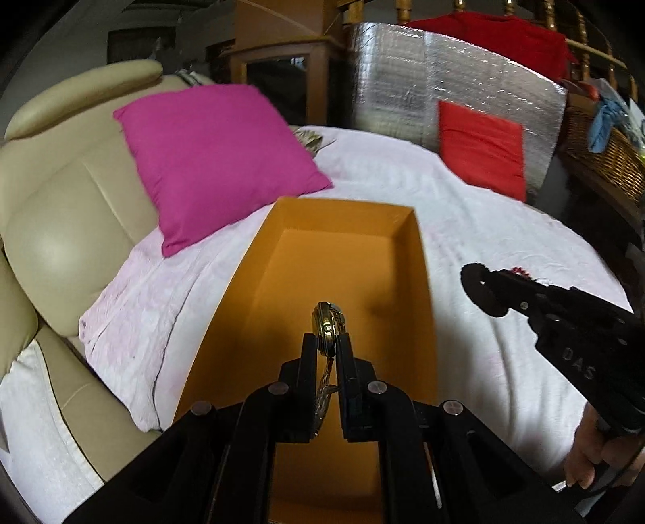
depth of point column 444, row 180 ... 22.2 in
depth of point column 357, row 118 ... 37.9 in
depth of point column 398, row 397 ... 2.8 in
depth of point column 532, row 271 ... 13.1 in
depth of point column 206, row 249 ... 14.7 in
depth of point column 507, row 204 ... 22.3 in
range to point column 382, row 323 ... 10.4 in
